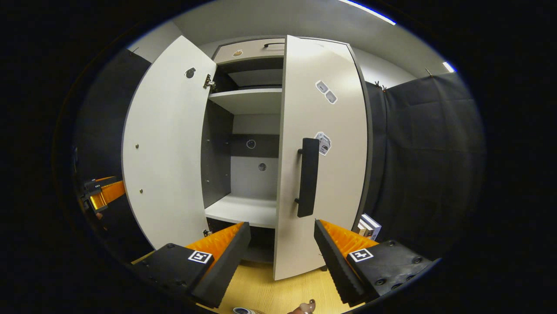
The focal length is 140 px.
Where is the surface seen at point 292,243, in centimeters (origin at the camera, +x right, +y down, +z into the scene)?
(3.2, 23.3, 29.1)

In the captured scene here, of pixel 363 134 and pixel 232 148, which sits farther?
pixel 232 148

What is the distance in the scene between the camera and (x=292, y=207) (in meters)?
0.282

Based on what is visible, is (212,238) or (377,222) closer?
(212,238)

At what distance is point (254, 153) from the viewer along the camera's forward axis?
63.0cm

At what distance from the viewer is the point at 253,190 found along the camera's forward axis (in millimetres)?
648

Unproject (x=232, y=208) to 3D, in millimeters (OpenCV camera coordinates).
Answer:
(-176, 201, 473)

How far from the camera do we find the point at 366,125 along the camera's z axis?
311mm

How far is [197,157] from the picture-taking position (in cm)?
36.6

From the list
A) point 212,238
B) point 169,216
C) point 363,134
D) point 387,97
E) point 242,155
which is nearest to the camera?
point 212,238

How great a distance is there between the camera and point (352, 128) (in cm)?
30.6

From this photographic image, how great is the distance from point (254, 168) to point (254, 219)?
0.287 metres

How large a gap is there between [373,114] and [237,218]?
1.185m

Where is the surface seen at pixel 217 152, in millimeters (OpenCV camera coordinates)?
(-242, -35, 511)

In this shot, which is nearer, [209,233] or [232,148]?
[209,233]

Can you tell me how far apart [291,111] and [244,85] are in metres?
0.502

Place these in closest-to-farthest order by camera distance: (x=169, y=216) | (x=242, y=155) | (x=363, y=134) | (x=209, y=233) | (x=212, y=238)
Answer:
(x=212, y=238), (x=169, y=216), (x=363, y=134), (x=209, y=233), (x=242, y=155)

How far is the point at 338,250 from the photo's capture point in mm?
78

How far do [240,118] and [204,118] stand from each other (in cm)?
24.8

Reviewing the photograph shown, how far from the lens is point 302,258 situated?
30.4 centimetres

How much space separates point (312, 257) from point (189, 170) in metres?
0.454

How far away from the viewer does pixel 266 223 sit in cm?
38.8

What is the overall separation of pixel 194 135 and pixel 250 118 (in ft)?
1.084
